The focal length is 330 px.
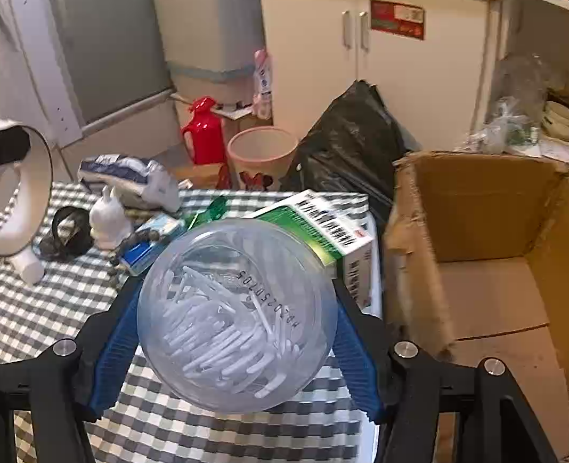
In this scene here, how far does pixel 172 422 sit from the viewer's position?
8.46 inches

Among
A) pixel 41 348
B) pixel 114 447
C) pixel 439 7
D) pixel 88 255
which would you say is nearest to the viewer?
pixel 114 447

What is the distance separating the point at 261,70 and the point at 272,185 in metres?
0.388

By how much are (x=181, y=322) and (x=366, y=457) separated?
189 millimetres

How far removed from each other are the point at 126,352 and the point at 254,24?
114.8 cm

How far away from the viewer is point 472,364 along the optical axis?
27.5 cm

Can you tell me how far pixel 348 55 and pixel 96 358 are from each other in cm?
88.6

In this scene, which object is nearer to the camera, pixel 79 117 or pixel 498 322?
pixel 498 322

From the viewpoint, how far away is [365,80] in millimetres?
784

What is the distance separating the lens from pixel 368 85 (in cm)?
75.7

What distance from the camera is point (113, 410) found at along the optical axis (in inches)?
8.48

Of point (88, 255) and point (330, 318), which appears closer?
point (330, 318)

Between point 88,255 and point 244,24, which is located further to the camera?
point 244,24

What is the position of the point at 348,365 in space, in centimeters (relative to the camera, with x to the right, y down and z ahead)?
(2.0, 4.0, 9.2)

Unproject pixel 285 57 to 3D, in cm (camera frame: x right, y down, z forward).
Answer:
(1.6, -53.8, 92.7)

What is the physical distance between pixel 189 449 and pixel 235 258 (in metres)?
0.190

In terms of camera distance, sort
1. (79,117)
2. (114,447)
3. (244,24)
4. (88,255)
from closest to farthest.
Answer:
(114,447) → (88,255) → (244,24) → (79,117)

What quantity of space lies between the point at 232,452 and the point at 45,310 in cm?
24.5

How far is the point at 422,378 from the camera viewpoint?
0.072 m

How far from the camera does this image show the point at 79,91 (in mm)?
1081

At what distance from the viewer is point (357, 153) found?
77.4 cm

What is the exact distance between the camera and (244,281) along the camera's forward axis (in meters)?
0.103

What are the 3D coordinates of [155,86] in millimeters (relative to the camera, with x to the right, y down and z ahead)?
(-577, -659, 1317)
